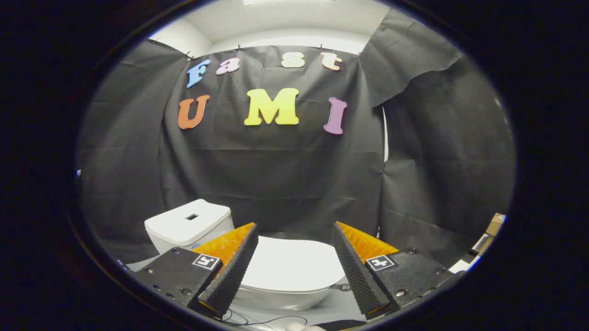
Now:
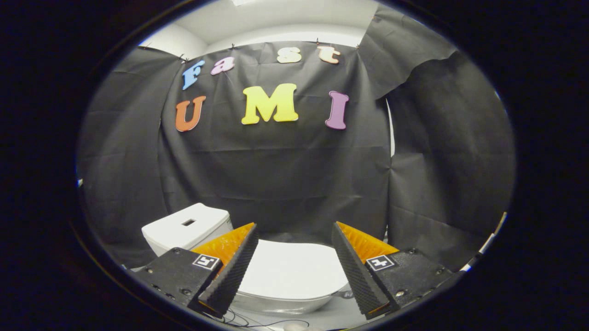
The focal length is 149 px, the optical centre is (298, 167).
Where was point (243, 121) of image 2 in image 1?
[245, 122]
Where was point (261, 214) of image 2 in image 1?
[258, 213]
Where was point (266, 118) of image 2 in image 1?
[268, 121]
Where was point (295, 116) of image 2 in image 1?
[296, 120]
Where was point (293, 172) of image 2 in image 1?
[291, 173]
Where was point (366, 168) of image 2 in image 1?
[360, 171]
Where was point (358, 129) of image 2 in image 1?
[354, 135]
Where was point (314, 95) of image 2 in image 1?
[314, 101]
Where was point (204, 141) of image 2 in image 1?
[206, 139]
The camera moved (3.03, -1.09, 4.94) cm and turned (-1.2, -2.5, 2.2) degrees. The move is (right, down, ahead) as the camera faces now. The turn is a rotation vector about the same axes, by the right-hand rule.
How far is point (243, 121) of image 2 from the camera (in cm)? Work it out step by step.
Same point in image 1: (245, 122)
Lens distortion: too large to triangulate
Depth by eye ≈ 92.6 cm
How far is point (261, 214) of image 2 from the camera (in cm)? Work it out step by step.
Same point in image 1: (258, 213)
Lens distortion: too large to triangulate
Depth by eye ≈ 109.2 cm
